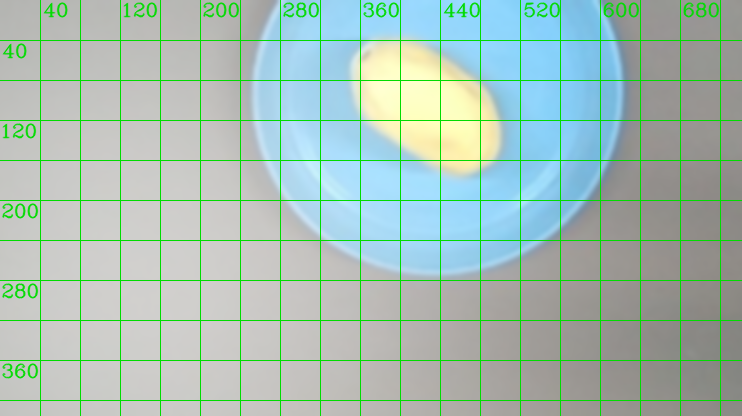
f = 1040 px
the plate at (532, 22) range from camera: 56.1cm
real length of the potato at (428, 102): 8.7cm
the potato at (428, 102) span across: 4.9cm
